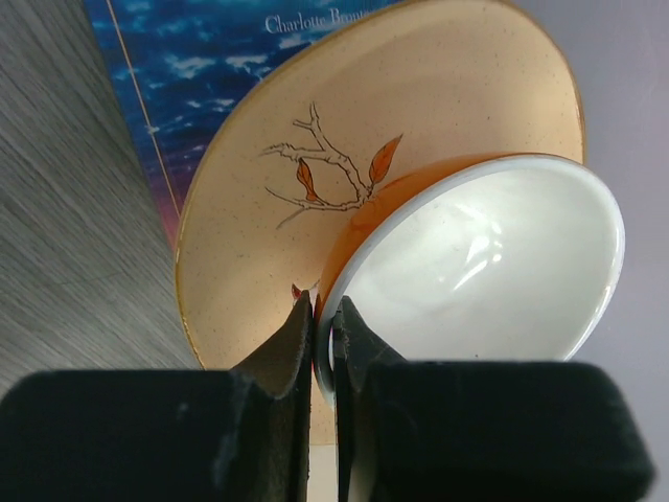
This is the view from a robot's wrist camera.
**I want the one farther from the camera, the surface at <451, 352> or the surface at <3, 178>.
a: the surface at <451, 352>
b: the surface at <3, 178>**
a

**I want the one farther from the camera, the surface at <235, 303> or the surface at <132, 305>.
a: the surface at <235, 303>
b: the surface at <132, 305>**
b

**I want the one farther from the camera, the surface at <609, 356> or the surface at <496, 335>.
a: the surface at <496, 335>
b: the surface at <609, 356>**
b

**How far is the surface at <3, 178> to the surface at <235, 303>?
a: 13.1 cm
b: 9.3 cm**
b

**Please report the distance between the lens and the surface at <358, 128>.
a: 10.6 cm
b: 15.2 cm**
b

